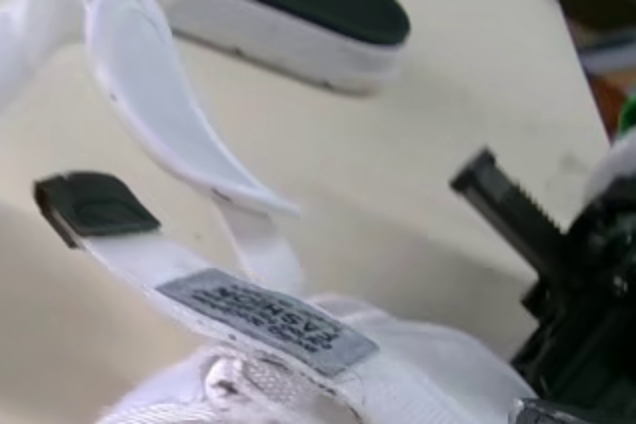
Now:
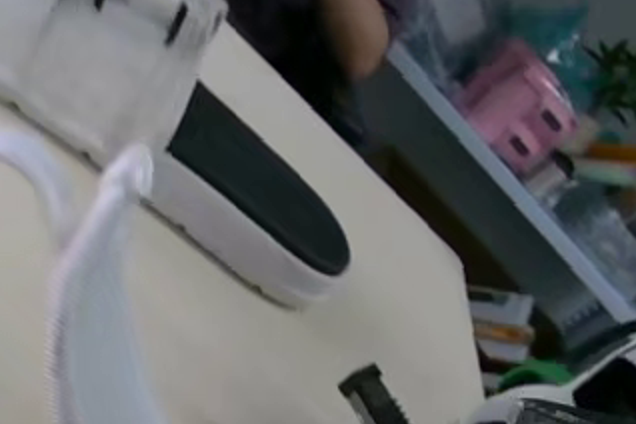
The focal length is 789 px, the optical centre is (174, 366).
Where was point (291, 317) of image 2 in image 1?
[367, 103]
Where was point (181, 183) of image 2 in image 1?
[219, 6]
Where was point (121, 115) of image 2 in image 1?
out of view
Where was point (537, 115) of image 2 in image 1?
out of view
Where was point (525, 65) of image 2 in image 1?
out of view
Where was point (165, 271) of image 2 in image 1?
[229, 92]
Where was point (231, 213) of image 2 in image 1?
[276, 18]
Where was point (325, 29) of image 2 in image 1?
out of view
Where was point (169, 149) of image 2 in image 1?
out of view
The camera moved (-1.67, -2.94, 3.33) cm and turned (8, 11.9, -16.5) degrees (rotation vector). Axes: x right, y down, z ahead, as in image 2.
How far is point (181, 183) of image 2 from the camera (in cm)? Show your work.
Same point in image 1: (219, 6)
Lens distortion: small
Without the rotation = (219, 6) rotated by (-8, -11.9, 16.5) degrees = (139, 134)
Shift in y = 134 - 183 = -49 px
Pixels from centre = 134 - 366 = -232 px
Depth = (focal length * move down - pixels from centre * move ahead) / shift = (789 * (-2.94) - (-232) * 3.33) / (-49) = (-2319.66 - (-772.56)) / (-49) = -1547.1 / (-49) = 31.6 cm
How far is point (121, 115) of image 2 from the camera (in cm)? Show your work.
Same point in image 1: out of view, so can't triangulate
Depth by eye: about 29.6 cm
